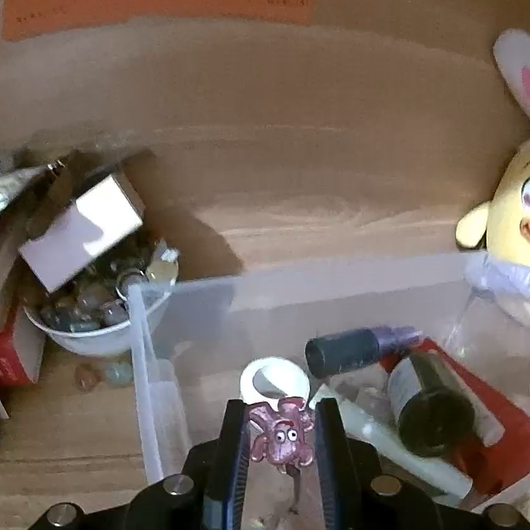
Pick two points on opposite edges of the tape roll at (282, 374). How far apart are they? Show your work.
True size ~ 4.0 cm
Edges: (239, 383), (310, 383)
Size in pixels = 310 - 239 = 71 px
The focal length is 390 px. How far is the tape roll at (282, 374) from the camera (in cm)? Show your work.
Distance = focal length * true size / size in pixels = 390 * 4.0 / 71 = 22.0 cm
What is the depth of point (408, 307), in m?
0.273
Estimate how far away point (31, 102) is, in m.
0.189
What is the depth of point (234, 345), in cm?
23.9
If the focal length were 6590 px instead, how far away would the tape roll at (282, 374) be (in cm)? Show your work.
Distance = focal length * true size / size in pixels = 6590 * 4.0 / 71 = 371.3 cm
